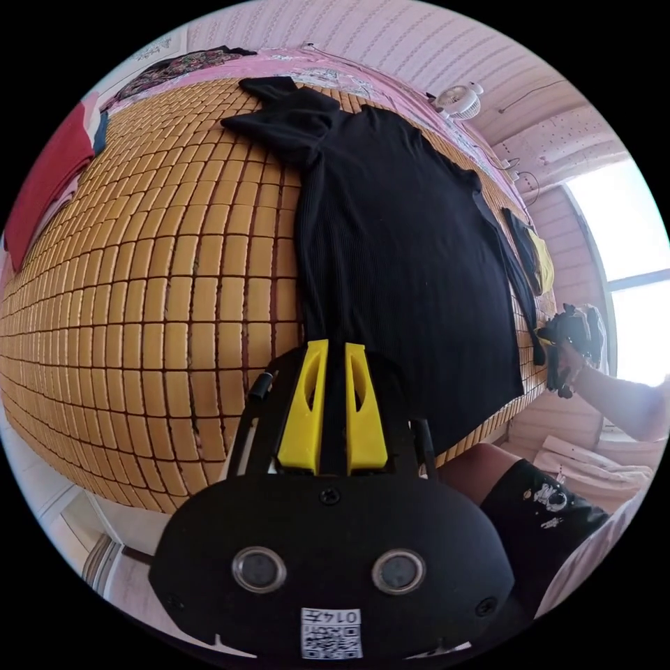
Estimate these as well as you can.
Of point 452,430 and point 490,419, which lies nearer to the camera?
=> point 452,430
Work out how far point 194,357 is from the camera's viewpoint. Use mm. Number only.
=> 165
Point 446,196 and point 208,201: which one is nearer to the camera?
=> point 208,201
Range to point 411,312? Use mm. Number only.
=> 260
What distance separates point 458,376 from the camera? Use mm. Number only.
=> 290
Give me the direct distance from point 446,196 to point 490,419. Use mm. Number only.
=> 513
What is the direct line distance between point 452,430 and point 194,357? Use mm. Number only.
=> 386
